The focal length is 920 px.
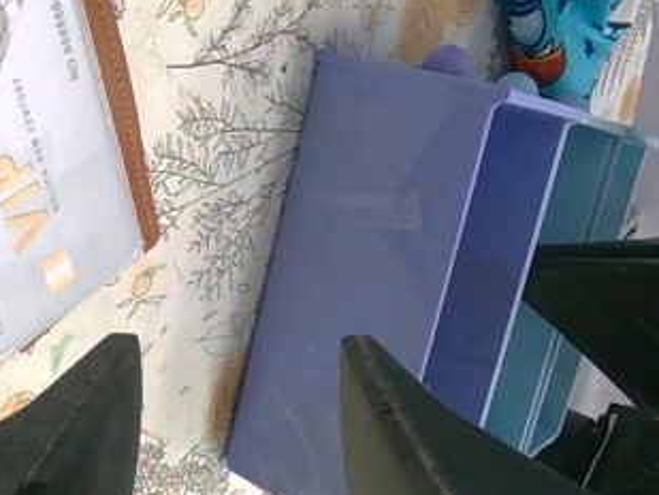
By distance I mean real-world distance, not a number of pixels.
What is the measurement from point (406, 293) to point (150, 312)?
86 millimetres

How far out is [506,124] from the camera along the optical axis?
364 mm

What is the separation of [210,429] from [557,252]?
0.168 m

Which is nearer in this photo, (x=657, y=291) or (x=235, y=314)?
(x=235, y=314)

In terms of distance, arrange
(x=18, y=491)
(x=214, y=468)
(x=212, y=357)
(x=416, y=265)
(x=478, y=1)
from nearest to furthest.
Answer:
1. (x=18, y=491)
2. (x=416, y=265)
3. (x=212, y=357)
4. (x=214, y=468)
5. (x=478, y=1)

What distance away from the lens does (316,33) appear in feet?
1.072

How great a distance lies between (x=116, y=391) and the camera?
0.383 ft

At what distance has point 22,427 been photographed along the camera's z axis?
0.323 feet

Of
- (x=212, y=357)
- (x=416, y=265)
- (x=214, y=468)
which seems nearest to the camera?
(x=416, y=265)

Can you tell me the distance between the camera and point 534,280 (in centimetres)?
39.4

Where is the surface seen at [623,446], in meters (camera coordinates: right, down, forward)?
(0.168, 0.114, 0.544)

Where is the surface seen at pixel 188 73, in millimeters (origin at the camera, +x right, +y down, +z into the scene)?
(-43, -53, 275)

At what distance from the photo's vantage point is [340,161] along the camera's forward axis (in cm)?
32.7

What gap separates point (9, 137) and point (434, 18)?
23.5 cm

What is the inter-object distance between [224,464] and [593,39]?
0.288 metres

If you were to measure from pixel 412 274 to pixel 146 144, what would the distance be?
10.0cm

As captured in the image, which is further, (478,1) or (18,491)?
(478,1)

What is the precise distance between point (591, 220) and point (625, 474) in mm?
159

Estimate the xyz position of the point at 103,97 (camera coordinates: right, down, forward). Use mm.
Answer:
(-58, -39, 231)

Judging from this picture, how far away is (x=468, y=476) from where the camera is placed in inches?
3.45

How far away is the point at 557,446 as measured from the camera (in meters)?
0.571

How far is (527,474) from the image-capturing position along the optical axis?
0.292 ft

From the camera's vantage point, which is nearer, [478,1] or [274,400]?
[274,400]
